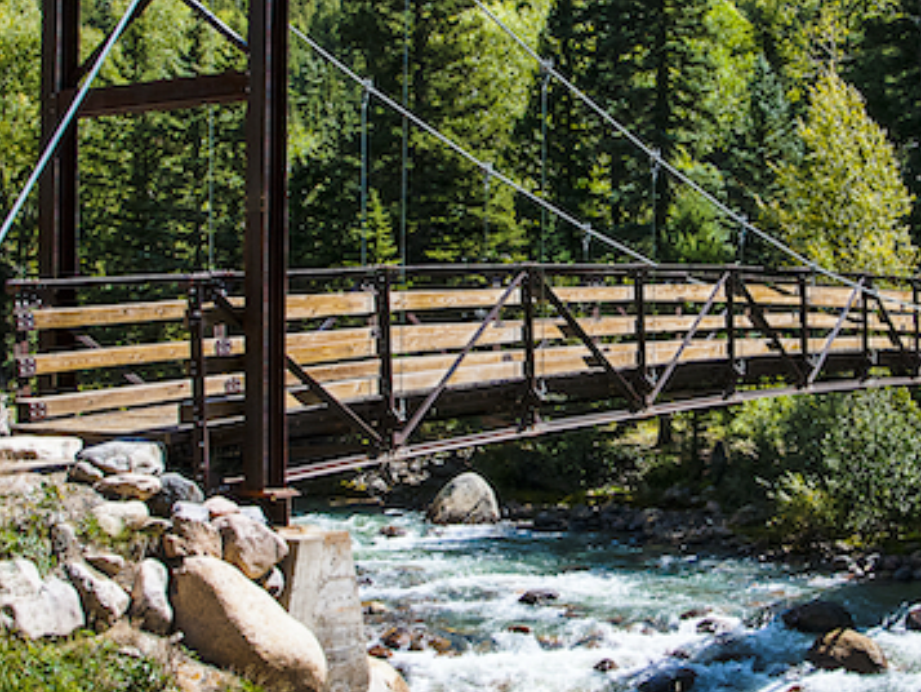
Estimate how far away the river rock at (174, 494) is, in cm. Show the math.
Endpoints: (148, 501), (203, 501)
True size ≈ 29.4 cm
Size in pixels = 203 − 148 = 55 px
Focal length ≈ 1230 px
Depth = focal length × true size / size in pixels = 1230 × 29.4 / 55 = 657.5 cm
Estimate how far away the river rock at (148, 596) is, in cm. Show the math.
Endpoints: (151, 557), (151, 632)
True size ≈ 34.9 cm
Size in pixels = 632 − 557 = 75 px
Depth = focal length × true size / size in pixels = 1230 × 34.9 / 75 = 572.4 cm
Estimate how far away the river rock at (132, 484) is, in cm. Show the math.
Endpoints: (95, 484), (161, 487)
True size ≈ 34.0 cm
Size in pixels = √((161 − 95)² + (487 − 484)²) = 66 px
Depth = focal length × true size / size in pixels = 1230 × 34.0 / 66 = 633.6 cm
